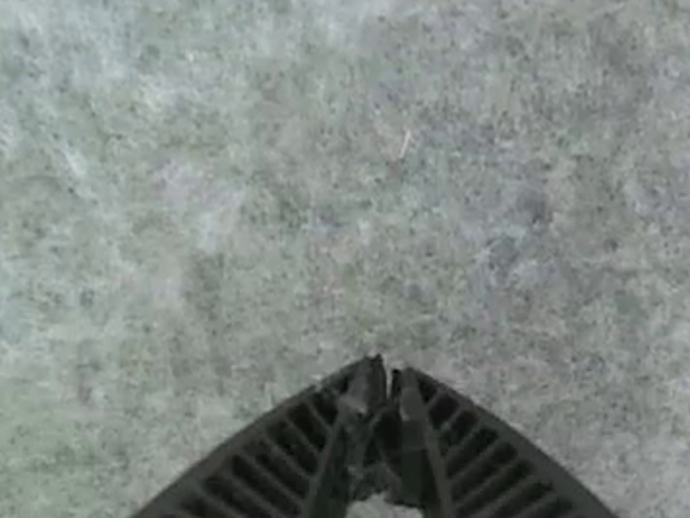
Find the distance between pixel (33, 285) and pixel (418, 165). In centimeters, please. 6.6 centimeters or so.
Tell me how far into the scene pixel (33, 285) sits, measured from the camera. In centimeters, please. Approximately 14.7 centimeters.
Pixel (418, 165) or pixel (364, 433): which one is farther away from the camera? Pixel (418, 165) is further away.
Looking at this photo, what's the depth of pixel (462, 354)? In centimeters, please. Its depth is about 15.3 centimeters.
What's the distance to pixel (406, 186) from the camera position? In centimeters, please. Approximately 15.5 centimeters.
what is distance of pixel (636, 491) to the camera
In centimeters, please. Roughly 15.4 centimeters.
Estimate the distance that separates pixel (636, 491) and pixel (364, 433). In centimeters, please. Roughly 6.2 centimeters in a straight line.
what is distance between pixel (406, 186) and pixel (663, 426)
In centimeters, please. I get 6.5 centimeters.
